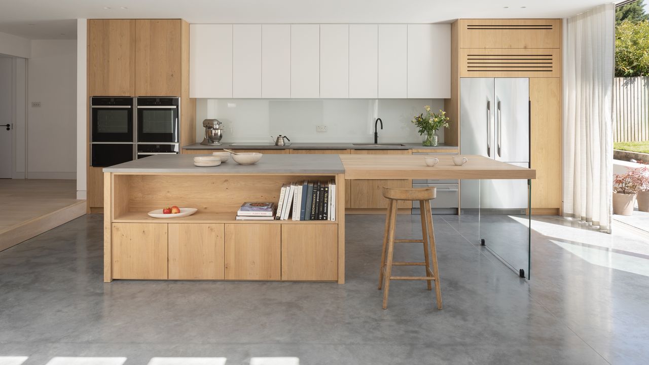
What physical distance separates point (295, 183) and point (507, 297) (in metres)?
1.62

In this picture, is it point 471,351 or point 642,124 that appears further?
point 642,124

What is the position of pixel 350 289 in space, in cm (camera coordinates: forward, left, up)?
(342, -18, -72)

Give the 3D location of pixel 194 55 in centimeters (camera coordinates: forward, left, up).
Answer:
(649, 167, 163)

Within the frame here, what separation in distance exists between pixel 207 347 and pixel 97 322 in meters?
0.74

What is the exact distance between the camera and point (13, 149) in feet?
28.2

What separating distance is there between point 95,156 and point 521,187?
4.96m

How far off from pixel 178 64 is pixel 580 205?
5064 mm

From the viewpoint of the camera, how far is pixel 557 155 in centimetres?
623

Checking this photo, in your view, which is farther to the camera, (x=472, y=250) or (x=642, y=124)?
(x=642, y=124)

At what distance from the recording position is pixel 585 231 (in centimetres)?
536

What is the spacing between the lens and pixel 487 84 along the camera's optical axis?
621 cm

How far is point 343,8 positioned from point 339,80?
1.08 meters

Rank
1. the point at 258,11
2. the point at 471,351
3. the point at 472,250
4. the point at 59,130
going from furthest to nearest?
1. the point at 59,130
2. the point at 258,11
3. the point at 472,250
4. the point at 471,351

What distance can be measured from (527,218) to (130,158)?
4704mm

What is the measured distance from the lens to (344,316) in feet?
9.59

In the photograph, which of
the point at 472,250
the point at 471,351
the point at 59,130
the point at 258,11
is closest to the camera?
the point at 471,351

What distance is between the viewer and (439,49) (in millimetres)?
6492

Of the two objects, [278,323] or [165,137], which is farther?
[165,137]

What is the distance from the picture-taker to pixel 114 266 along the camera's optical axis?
3.54m

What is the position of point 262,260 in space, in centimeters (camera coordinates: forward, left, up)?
(353, 43, -54)

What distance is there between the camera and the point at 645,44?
6613mm

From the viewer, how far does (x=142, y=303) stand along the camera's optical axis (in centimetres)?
311
